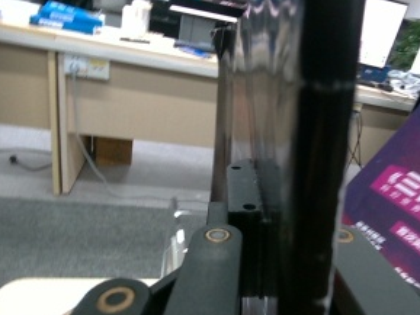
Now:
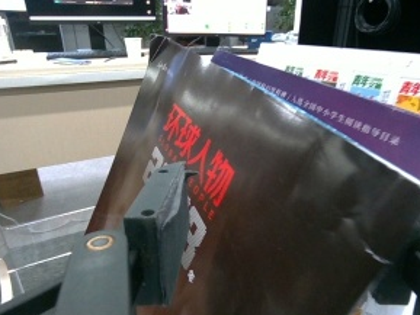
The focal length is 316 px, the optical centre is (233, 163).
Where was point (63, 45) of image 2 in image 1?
[179, 34]
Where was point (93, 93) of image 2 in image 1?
[205, 86]
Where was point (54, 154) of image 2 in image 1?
[155, 132]
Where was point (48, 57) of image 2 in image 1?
[175, 44]
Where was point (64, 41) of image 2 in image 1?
[181, 31]
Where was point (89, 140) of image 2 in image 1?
[188, 127]
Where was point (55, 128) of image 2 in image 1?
[164, 109]
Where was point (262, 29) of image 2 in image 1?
[382, 63]
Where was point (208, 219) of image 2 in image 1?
out of view
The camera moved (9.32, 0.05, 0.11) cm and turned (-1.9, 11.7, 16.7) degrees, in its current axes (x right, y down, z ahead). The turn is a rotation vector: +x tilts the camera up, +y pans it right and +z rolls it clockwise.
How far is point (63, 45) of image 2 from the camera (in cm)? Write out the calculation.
In image 1: (179, 34)
Lens distortion: small
With the camera's turn undone = (179, 34) rotated by (1.9, -11.7, -16.7) degrees = (68, 45)
Shift in x = 68 - 63 = 5 px, too small to triangulate
Depth ≈ 354.4 cm
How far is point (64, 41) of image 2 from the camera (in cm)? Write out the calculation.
In image 1: (181, 31)
Lens distortion: small
With the camera's turn undone = (181, 31) rotated by (1.9, -11.7, -16.7) degrees = (69, 41)
Shift in x = 69 - 64 = 5 px, too small to triangulate
Depth ≈ 352.1 cm
